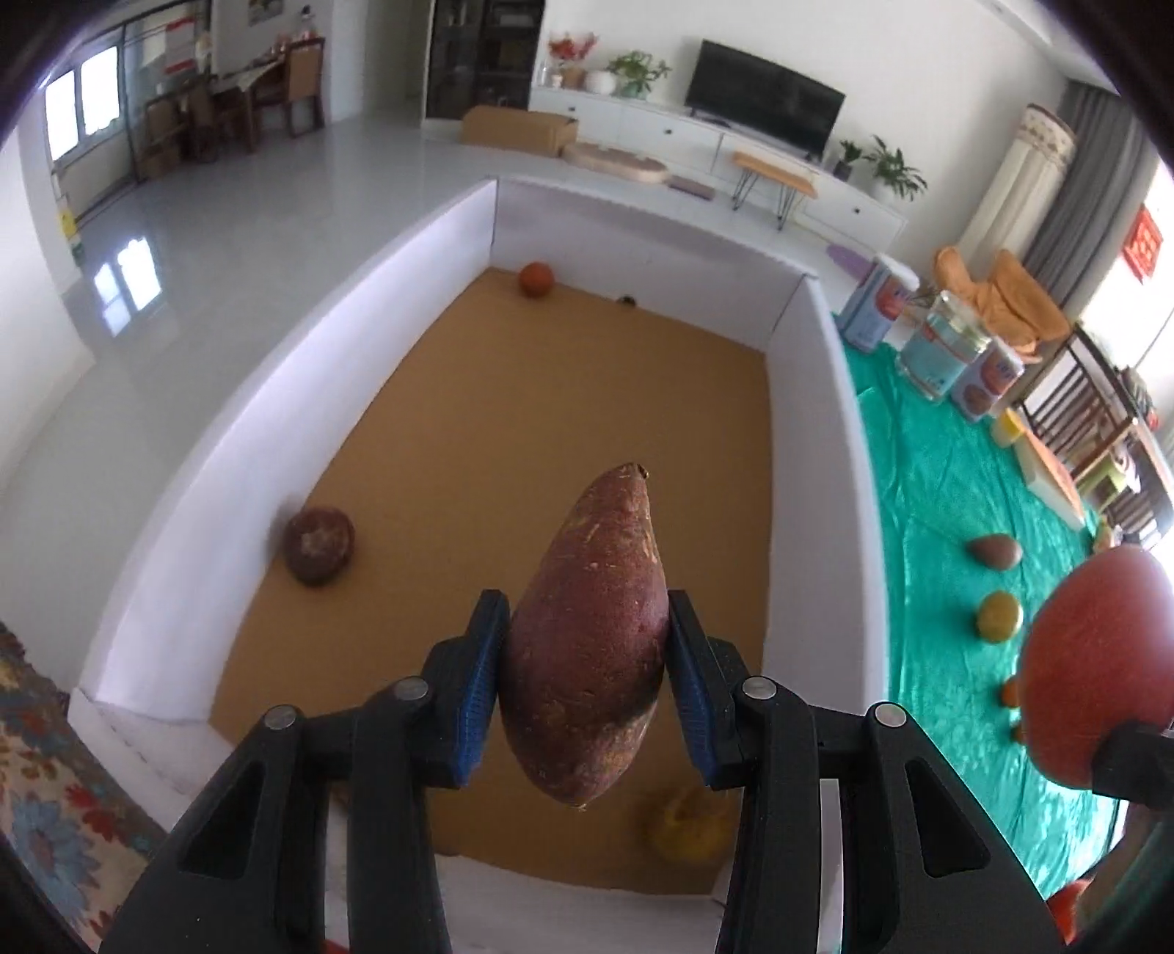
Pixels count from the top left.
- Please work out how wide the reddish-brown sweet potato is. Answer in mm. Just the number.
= 37
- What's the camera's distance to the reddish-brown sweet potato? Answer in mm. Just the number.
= 93
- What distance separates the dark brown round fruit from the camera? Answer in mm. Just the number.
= 210
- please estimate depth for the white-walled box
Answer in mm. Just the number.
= 228
